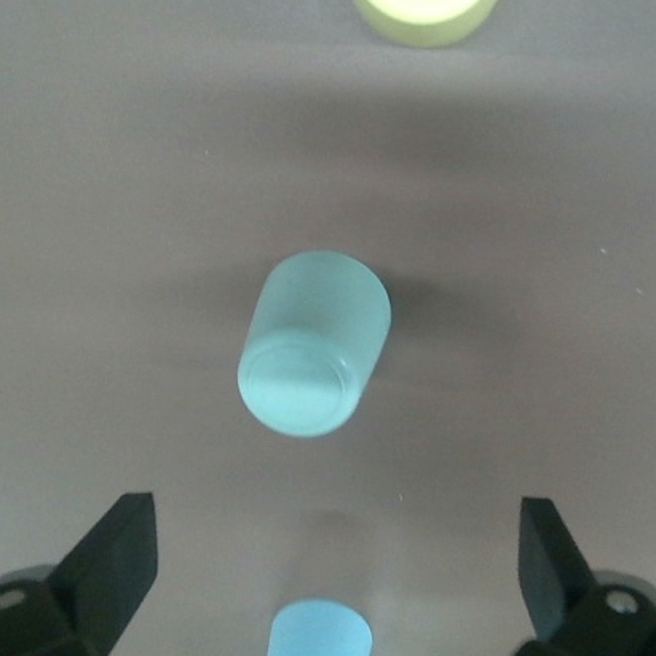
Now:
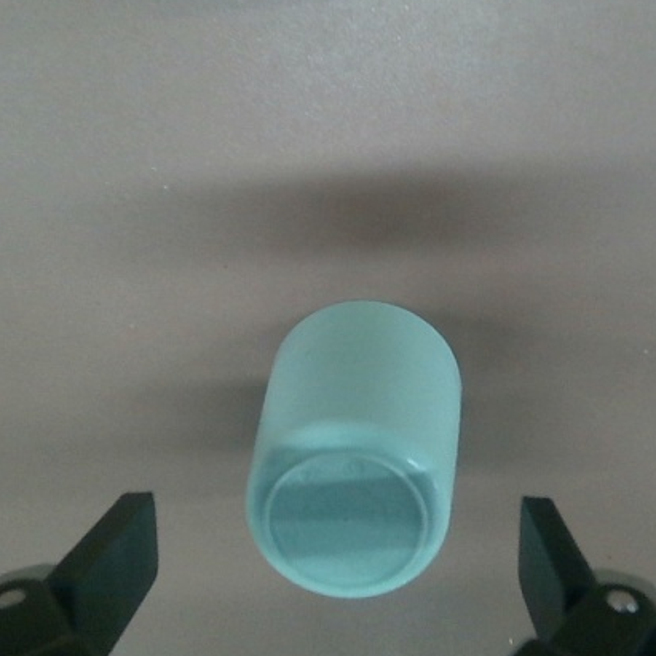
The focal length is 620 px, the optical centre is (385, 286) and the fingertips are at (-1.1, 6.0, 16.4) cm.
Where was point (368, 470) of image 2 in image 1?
[314, 361]
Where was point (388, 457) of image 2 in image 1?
[328, 356]
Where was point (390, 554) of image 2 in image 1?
[320, 412]
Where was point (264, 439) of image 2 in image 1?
[253, 333]
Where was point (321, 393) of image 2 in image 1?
[293, 311]
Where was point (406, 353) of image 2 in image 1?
[353, 296]
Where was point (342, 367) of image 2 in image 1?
[309, 298]
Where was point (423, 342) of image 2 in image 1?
[368, 291]
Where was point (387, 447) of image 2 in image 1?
[328, 350]
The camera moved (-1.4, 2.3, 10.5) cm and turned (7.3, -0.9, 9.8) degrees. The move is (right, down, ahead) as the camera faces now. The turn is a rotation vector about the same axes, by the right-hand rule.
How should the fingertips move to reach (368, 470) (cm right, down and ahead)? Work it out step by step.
Same point in image 1: (314, 361)
Lens distortion: small
Without the rotation = (314, 361) rotated by (-7.3, 0.9, -9.8) degrees = (343, 453)
Parallax in x = 343 - 368 = -25 px
Pixels from centre = 343 - 385 = -42 px
Depth = (focal length * move right - pixels from centre * move ahead) / parallax = (620 * (-1.4) - (-42) * 10.5) / (-25) = (-868 - (-441)) / (-25) = -427 / (-25) = 17.1 cm
Right of the camera = (x - centre x) * depth / focal length = (368 - 385) * 17.1 / 620 = -0.5 cm
Down from the camera = (y - centre y) * depth / focal length = (470 - 286) * 17.1 / 620 = 5.1 cm
Offset = (right, down, depth) - fingertips = (-0.5, 5.1, 17.1) - (-1.1, 6.0, 16.4) = (0.6, -0.9, 0.7) cm
Would closing now pinch that exact spot? maybe
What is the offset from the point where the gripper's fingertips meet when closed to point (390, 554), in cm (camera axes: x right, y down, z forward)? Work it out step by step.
Same point in image 1: (320, 412)
Lens distortion: small
Without the rotation = (320, 412) rotated by (-7.3, 0.9, -9.8) degrees = (358, 505)
Parallax in y = 505 - 554 = -49 px
Pixels from centre = 505 - 286 = 219 px
Depth = (focal length * move down - pixels from centre * move ahead) / parallax = (620 * 2.3 - 219 * 10.5) / (-49) = (1426 - 2299.5) / (-49) = -873.5 / (-49) = 17.8 cm
Right of the camera = (x - centre x) * depth / focal length = (390 - 385) * 17.8 / 620 = 0.1 cm
Down from the camera = (y - centre y) * depth / focal length = (554 - 286) * 17.8 / 620 = 7.7 cm
Offset = (right, down, depth) - fingertips = (0.1, 7.7, 17.8) - (-1.1, 6.0, 16.4) = (1.2, 1.7, 1.4) cm
Would closing now pinch that exact spot? no
